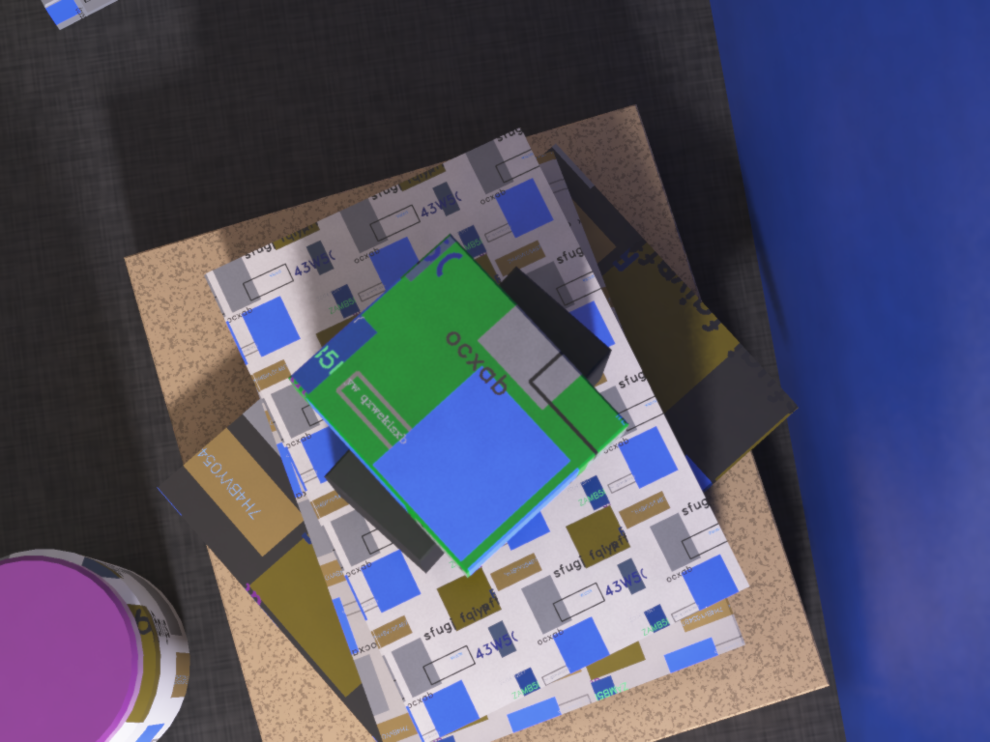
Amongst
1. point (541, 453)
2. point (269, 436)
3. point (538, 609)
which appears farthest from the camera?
point (269, 436)

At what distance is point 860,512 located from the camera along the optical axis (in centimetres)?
71.9

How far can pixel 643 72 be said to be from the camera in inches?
34.22

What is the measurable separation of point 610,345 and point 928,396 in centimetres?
16.3

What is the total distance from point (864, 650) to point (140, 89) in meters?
0.402

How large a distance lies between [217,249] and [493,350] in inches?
8.65

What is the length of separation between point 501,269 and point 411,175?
103 mm

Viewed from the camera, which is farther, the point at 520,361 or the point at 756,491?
the point at 756,491

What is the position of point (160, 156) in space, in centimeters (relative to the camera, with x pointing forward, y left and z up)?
(86.2, 15.0, 9.6)

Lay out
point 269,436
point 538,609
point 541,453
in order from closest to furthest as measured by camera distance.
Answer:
point 541,453, point 538,609, point 269,436

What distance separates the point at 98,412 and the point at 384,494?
238mm

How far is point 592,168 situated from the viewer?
817mm

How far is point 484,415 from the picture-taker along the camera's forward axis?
24.64 inches

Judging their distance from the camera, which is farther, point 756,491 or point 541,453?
point 756,491

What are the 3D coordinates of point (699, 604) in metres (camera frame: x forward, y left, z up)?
(0.712, -0.076, -0.086)

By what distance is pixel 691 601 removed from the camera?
712 mm

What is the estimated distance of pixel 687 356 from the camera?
789 mm

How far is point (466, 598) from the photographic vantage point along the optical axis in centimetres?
71.2

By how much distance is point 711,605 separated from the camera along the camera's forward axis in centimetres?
74.5

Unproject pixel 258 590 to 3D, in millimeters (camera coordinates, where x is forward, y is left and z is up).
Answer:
(773, 95, -88)

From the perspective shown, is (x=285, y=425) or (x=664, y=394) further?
(x=664, y=394)

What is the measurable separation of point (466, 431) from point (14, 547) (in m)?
0.294

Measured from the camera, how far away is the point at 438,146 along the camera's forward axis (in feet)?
2.833
